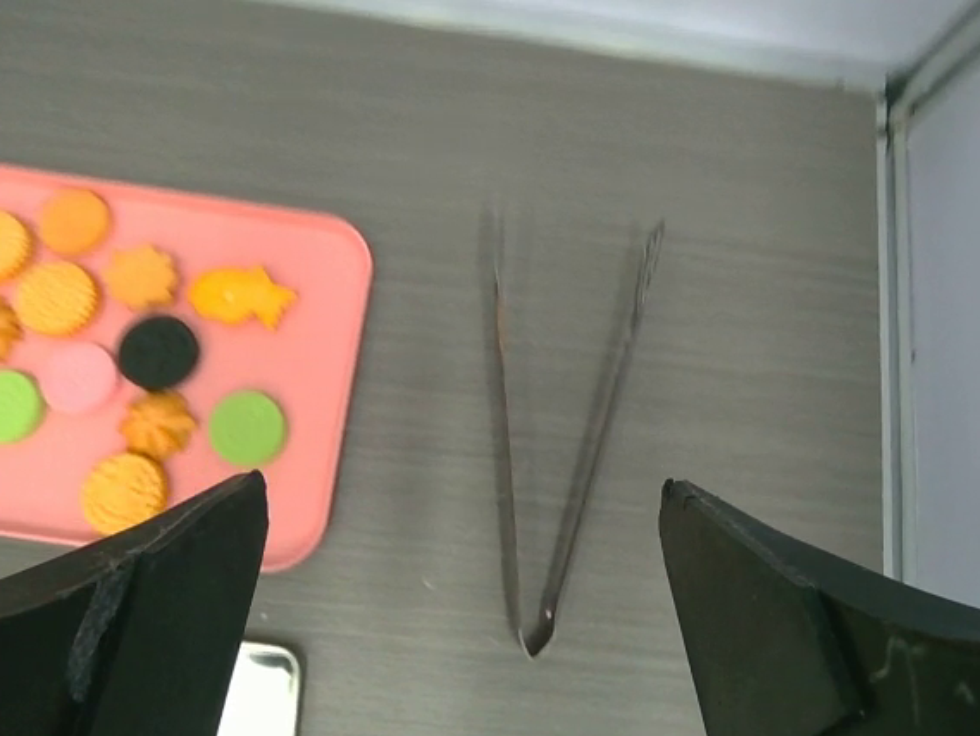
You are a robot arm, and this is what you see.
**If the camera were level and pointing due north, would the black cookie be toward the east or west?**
West.

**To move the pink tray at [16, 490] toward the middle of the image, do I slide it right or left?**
Right.

